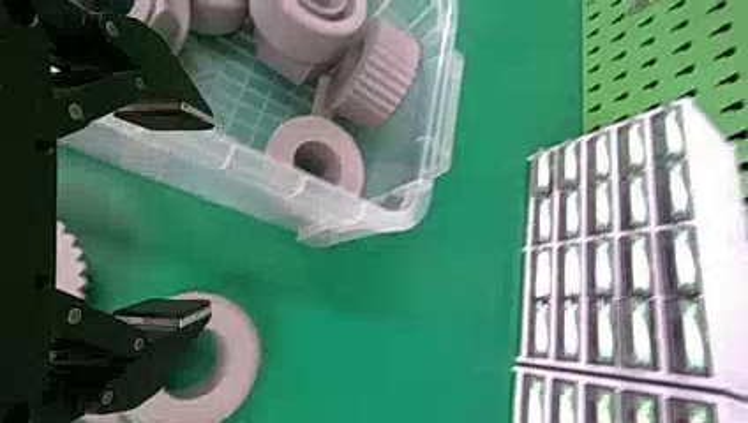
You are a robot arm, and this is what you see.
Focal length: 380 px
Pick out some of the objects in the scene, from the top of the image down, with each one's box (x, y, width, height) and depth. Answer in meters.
clear plastic bin: [64, 0, 400, 247], 0.230 m
green pegboard: [582, 0, 166, 141], 0.709 m
beige plastic gear: [328, 18, 94, 111], 0.363 m
white storage organizer: [517, 99, 231, 324], 0.442 m
beige plastic ring: [265, 116, 100, 78], 0.369 m
beige plastic gear: [56, 222, 32, 78], 0.241 m
beige plastic ring: [79, 293, 182, 130], 0.283 m
white storage organizer: [513, 367, 235, 56], 0.469 m

